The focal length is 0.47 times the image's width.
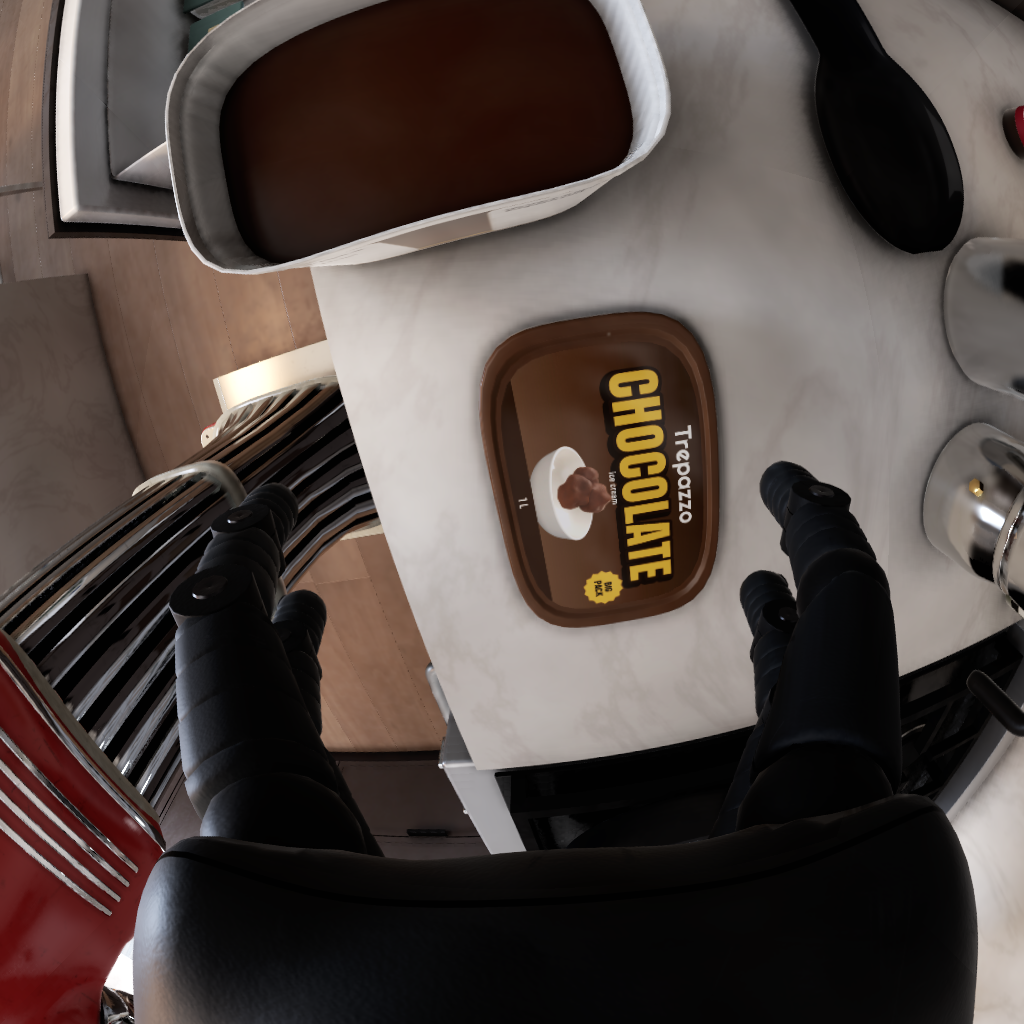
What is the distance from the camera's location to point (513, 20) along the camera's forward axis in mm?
108

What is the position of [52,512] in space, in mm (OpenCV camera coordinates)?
(-1201, 1, 848)

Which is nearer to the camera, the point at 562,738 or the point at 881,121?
the point at 881,121

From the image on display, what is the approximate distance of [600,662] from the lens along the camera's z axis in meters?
0.30

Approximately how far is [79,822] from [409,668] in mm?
1331

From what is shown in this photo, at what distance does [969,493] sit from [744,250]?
0.20 m

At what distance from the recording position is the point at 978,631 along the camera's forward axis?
11.77 inches

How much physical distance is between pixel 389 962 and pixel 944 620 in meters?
0.47

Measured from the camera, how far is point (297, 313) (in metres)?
1.04

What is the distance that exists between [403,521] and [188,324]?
1.25m

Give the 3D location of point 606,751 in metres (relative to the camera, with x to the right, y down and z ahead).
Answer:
(0.074, 0.188, 0.341)

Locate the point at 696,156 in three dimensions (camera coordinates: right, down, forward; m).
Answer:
(0.088, -0.170, 0.174)

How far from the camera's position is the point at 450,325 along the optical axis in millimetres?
214

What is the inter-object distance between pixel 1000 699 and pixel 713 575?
8.33 inches

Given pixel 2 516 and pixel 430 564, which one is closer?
pixel 430 564

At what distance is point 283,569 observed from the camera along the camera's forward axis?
0.363 feet

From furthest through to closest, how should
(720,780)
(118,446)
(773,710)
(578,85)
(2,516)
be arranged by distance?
(118,446)
(2,516)
(720,780)
(578,85)
(773,710)

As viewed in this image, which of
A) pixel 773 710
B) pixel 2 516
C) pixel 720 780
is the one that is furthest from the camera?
pixel 2 516

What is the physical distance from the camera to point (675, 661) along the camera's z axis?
0.30 metres

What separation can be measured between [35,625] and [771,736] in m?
0.47

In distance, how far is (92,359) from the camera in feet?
3.29

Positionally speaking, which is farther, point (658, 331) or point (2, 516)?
point (2, 516)

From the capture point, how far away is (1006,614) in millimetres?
292
